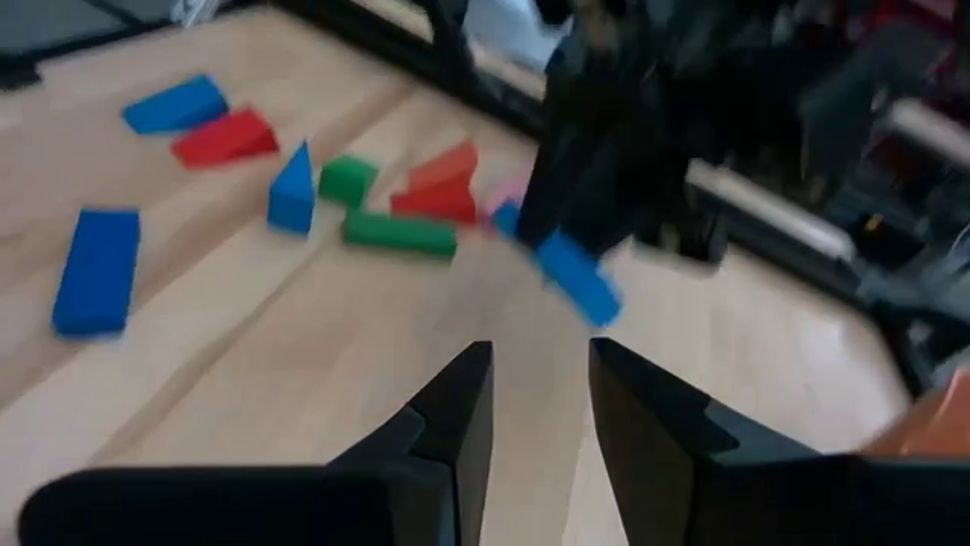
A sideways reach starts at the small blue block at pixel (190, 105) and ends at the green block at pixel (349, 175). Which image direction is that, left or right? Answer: Right
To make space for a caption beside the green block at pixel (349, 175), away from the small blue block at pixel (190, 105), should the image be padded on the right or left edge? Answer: Right
